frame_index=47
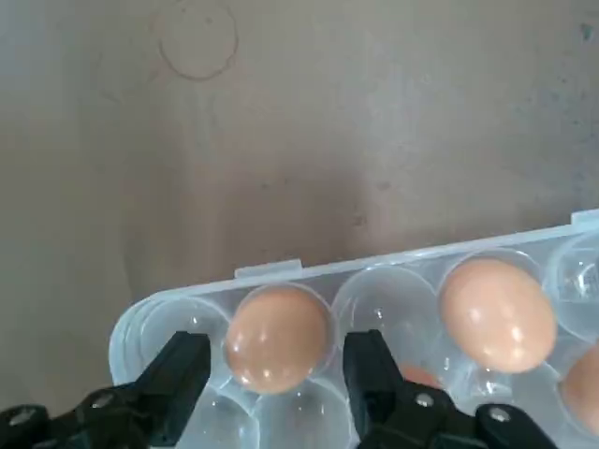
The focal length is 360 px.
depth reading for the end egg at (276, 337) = 5.7 inches
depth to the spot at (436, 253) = 6.2 inches
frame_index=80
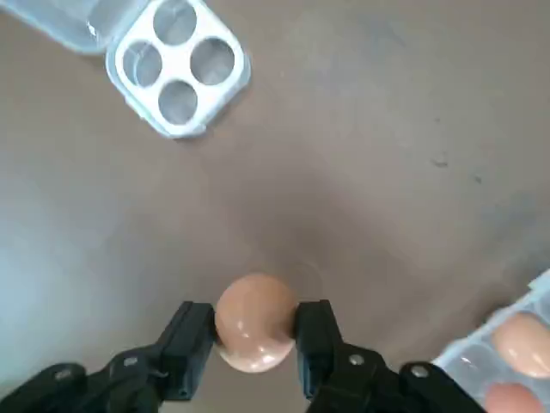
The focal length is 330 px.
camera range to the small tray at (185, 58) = 11.1 inches
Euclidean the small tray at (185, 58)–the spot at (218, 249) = 7.1 inches
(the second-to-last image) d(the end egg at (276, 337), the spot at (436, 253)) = 3.0 inches
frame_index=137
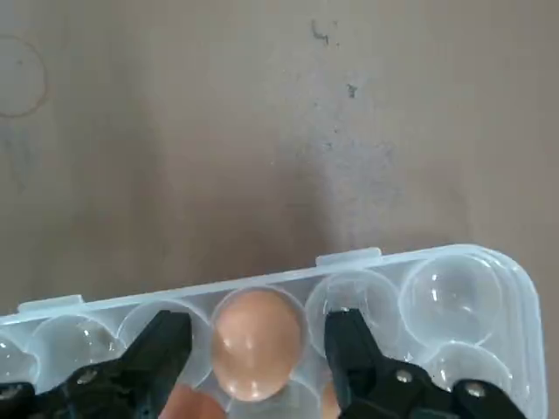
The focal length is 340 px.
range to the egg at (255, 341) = 5.8 inches
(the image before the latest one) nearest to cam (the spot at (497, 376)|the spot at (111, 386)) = the spot at (111, 386)
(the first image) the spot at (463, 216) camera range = 7.2 inches
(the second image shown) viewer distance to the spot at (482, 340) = 11.2 inches
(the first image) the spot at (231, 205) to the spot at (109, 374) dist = 4.9 inches
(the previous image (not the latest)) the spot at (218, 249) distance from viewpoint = 13.4 inches
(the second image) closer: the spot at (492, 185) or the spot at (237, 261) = the spot at (492, 185)
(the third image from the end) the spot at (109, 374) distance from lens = 8.3 inches
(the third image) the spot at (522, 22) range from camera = 7.0 inches
